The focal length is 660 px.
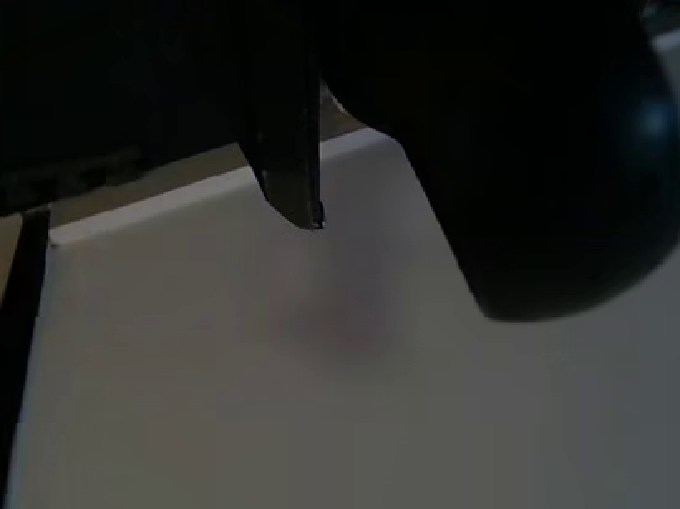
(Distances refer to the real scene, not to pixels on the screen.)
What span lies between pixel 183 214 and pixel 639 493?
46.3cm

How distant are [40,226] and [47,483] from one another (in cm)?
36.6

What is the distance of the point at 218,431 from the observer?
13.43 inches

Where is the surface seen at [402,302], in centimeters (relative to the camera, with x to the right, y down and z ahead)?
(3.9, 3.1, 41.4)

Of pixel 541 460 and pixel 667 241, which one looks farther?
pixel 541 460

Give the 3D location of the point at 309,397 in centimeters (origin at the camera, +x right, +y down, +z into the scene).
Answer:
(-1.7, 7.8, 35.2)

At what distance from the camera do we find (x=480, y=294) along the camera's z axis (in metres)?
0.083

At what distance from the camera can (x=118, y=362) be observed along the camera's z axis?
41.6cm

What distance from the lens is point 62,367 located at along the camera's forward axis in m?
0.425

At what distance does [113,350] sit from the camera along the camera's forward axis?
0.429 meters

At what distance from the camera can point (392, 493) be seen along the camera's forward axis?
0.284 meters

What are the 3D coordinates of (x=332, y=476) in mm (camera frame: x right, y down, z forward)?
(-3, 104, 299)

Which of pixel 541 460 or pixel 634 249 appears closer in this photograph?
pixel 634 249

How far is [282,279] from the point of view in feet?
1.535

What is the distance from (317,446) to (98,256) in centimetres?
33.7

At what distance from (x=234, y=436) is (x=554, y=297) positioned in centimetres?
28.6

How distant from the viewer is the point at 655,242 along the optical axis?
69 mm

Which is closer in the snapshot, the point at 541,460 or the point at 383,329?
the point at 541,460

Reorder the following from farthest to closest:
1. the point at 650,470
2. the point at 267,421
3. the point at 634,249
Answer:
the point at 267,421
the point at 650,470
the point at 634,249

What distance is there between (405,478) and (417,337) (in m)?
0.105

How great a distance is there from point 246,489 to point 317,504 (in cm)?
3.8

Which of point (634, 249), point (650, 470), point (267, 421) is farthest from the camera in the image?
point (267, 421)

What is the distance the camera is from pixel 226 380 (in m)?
0.379
